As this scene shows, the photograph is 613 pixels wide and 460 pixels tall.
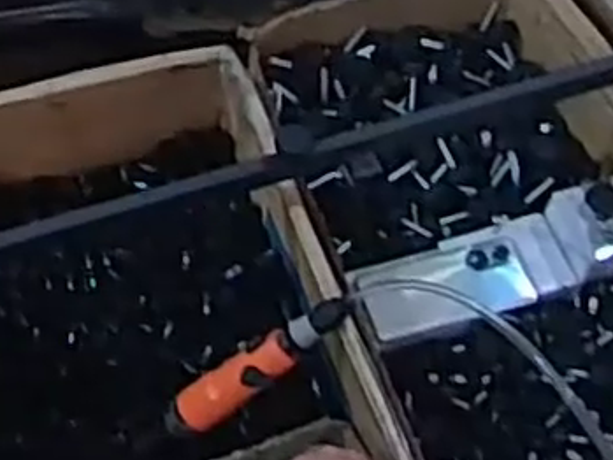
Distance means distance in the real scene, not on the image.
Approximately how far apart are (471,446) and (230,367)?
23.0 centimetres

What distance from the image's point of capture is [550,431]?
1010mm

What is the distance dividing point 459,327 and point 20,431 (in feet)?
1.38

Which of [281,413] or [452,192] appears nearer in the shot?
[281,413]

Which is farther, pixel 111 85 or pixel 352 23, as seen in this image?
pixel 352 23

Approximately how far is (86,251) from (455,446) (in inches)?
15.78

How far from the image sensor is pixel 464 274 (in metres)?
1.07

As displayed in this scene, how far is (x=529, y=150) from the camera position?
1154 millimetres

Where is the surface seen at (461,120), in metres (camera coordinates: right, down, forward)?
(0.154, -0.110, 1.146)

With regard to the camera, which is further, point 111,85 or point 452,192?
point 452,192

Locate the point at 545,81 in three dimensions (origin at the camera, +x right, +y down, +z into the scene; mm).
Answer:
(238, -148, 1151)

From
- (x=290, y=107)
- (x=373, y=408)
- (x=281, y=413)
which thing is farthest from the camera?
(x=290, y=107)

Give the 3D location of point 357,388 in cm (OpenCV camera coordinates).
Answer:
(4.2, 13.3, 92.9)

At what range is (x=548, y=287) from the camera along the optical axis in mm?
1084

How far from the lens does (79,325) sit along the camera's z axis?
106.1 centimetres

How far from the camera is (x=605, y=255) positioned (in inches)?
42.49

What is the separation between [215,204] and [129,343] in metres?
0.17

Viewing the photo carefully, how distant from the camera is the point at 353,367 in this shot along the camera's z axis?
36.36 inches

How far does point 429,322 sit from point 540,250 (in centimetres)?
13.6

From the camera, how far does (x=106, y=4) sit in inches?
79.87

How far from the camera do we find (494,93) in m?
1.16

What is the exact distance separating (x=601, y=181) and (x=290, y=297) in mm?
321

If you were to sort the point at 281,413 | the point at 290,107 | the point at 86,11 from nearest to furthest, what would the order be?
the point at 281,413
the point at 290,107
the point at 86,11
